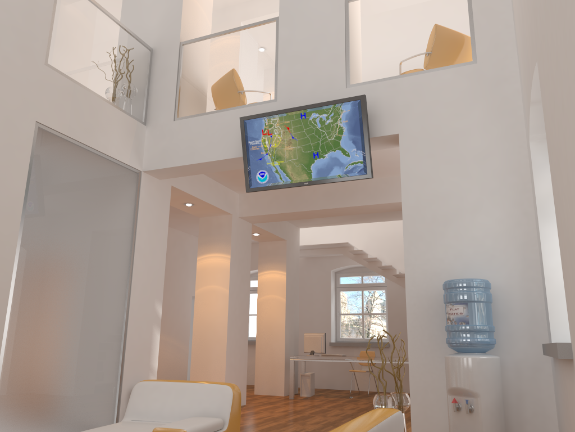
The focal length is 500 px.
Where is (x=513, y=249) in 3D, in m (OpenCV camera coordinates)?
(1.93, 0.29, 4.26)

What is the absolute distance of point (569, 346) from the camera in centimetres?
255

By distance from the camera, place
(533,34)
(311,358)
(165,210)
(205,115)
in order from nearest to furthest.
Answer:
(533,34), (205,115), (165,210), (311,358)

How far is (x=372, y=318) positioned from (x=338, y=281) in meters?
1.96

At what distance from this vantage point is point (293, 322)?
10107 mm

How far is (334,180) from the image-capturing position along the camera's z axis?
16.4 ft

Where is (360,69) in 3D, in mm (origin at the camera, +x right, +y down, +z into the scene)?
(771, -1552, 5282)

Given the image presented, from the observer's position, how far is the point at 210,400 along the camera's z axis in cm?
382

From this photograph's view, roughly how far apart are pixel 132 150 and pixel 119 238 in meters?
1.09

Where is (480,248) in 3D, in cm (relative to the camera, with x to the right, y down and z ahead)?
(169, 28, 437)

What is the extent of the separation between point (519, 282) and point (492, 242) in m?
0.40

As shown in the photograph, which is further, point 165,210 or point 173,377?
point 173,377

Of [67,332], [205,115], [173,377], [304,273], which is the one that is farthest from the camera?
[304,273]

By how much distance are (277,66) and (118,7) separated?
17.0 ft

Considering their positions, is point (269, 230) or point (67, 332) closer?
point (67, 332)

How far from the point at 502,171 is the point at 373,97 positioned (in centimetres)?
149

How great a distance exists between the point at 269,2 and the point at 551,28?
24.3ft

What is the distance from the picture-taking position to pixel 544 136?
4.05 metres

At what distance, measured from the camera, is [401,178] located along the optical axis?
480 centimetres

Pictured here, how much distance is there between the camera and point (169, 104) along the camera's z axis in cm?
621

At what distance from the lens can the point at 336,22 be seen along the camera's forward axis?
5.51 metres

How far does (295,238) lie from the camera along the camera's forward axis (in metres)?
10.5

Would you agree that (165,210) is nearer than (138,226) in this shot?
No
